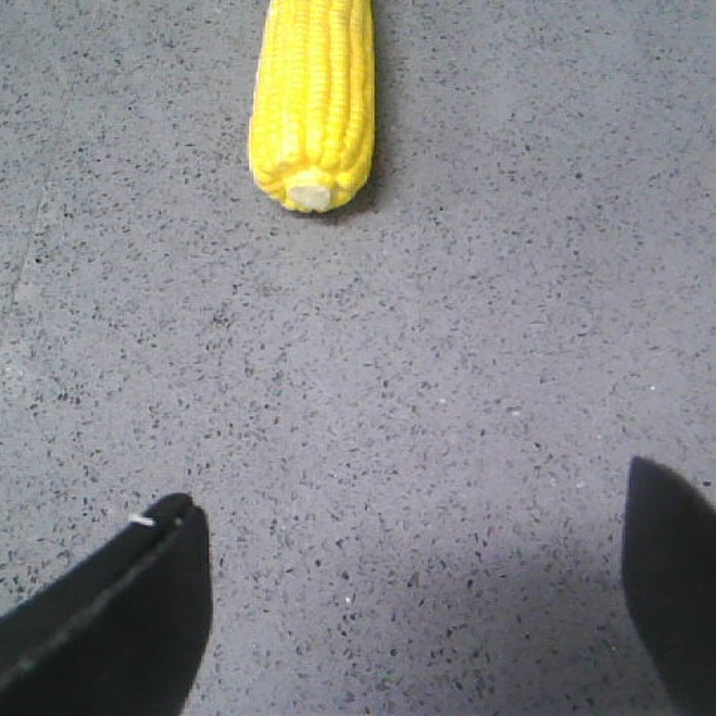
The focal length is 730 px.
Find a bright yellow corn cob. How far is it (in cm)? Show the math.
Position in the image: (313, 105)
Opposite edges: (254, 105), (373, 105)
Apparent size = 373 - 254 = 119 px
Actual size ≈ 4.9 cm
Distance from the camera = focal length · actual size / apparent size = 730 · 4.9 / 119 = 30.1 cm
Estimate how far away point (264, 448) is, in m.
0.270
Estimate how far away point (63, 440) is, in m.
0.271
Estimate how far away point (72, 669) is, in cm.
7.4
